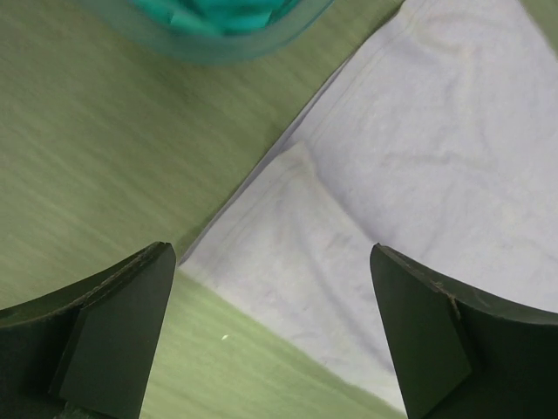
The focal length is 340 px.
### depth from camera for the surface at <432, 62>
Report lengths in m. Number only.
0.280

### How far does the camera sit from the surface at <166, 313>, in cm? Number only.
25.3

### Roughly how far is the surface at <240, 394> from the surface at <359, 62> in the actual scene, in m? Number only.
0.280

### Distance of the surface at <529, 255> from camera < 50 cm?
Yes.

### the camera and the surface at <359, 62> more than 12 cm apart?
Yes.

